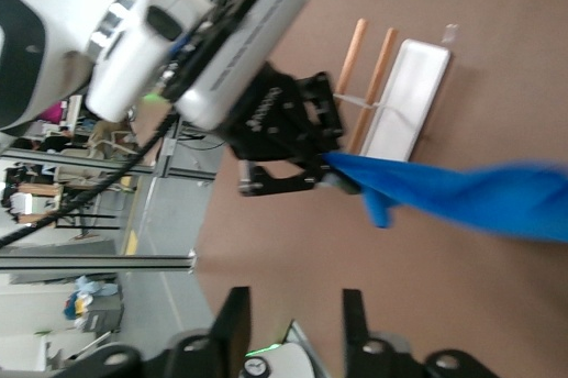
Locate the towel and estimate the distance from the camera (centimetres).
<499, 203>, 34.4 cm
